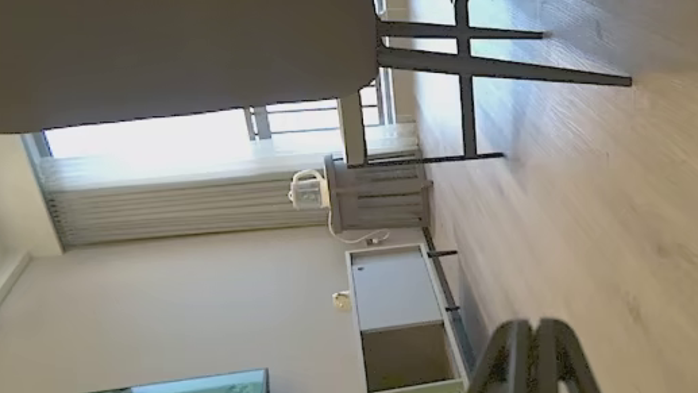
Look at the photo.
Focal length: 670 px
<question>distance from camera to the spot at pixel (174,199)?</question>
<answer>Depth: 408.4 cm.</answer>
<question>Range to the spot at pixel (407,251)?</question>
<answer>I'd estimate 303.9 cm.</answer>
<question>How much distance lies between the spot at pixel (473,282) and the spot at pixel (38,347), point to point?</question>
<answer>Around 211.6 cm.</answer>
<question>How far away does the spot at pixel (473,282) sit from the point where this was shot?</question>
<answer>That's 271.2 cm.</answer>
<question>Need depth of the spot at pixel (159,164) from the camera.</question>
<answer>The spot at pixel (159,164) sits about 409.8 cm away.</answer>
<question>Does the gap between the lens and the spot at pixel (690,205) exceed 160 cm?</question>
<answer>nope</answer>
